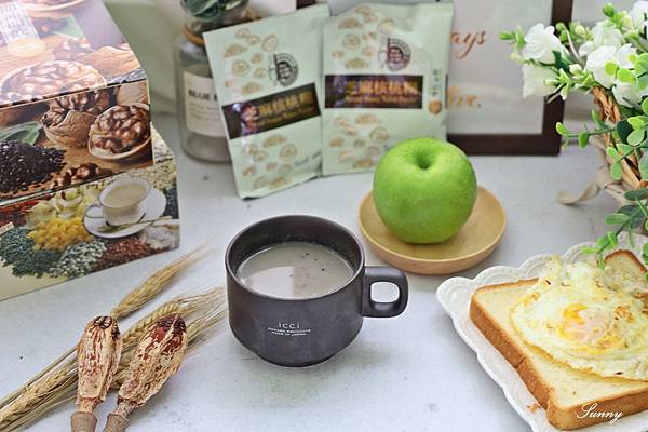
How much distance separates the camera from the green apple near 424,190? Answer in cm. ~101.7 cm
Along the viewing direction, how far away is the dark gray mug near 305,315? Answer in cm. ~91.9 cm
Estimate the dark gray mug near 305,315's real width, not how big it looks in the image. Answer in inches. ~4.6 in
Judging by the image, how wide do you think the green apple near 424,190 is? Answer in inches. ~2.9 in
